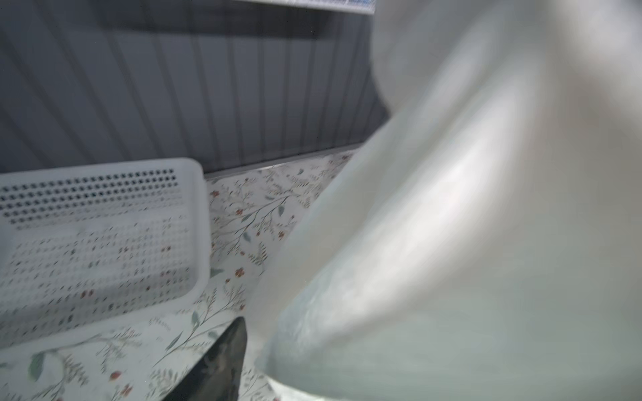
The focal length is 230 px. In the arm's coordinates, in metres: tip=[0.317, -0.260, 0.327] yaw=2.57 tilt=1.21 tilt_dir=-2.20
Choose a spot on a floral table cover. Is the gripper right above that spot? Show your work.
Floral table cover: pixel (132, 362)
Spot straight below the gripper: (285, 394)
Error right in the image ≈ -0.217 m
Error up in the image ≈ 0.032 m
Image right, in the arm's axes = (cos(yaw), sin(yaw)) = (cos(2.57), sin(2.57)) = (-0.841, 0.541)
Image up, in the arm's axes = (-sin(yaw), cos(yaw)) = (-0.541, -0.841)
Move = error right × image right + error up × image up = -0.217 × (-0.841, 0.541) + 0.032 × (-0.541, -0.841) = (0.165, -0.144) m
Goal = tip + move = (0.317, -0.260) + (0.165, -0.144) = (0.482, -0.404) m
Length of the move = √(0.165² + (-0.144)²) = 0.219 m
Lined up (within 0.02 m)? 0.219 ≥ 0.02, so no
